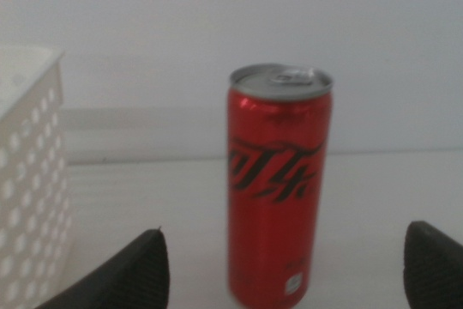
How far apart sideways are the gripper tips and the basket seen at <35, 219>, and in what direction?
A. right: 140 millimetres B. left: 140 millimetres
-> B
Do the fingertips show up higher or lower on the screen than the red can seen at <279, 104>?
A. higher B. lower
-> B
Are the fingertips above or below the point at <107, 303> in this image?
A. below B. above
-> B
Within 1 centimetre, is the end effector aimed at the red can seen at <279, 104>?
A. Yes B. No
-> B
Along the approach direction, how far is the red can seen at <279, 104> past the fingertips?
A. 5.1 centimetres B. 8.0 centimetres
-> B
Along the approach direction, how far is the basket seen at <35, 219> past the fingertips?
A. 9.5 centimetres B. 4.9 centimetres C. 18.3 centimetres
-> A
